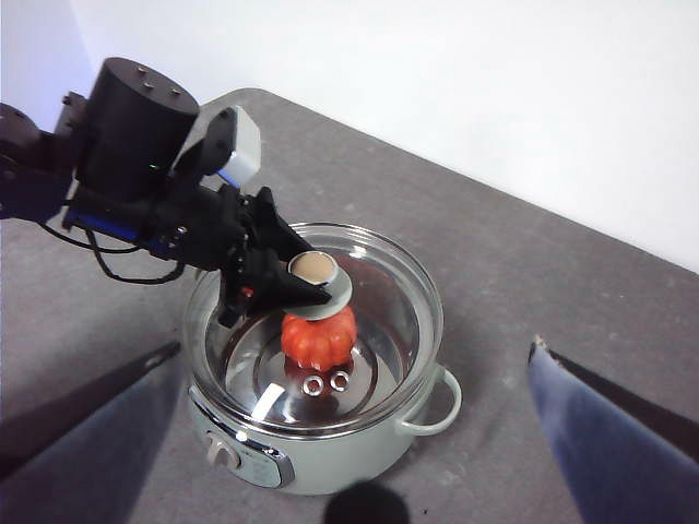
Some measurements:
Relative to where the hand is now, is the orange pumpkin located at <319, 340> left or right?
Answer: left
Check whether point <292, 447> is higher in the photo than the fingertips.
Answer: no
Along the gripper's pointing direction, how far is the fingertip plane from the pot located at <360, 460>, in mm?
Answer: 224 millimeters
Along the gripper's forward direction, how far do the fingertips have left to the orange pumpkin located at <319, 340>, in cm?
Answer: 31.5 centimeters
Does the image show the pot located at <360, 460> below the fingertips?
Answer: yes
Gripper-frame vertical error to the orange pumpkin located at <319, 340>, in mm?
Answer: 181 millimeters down
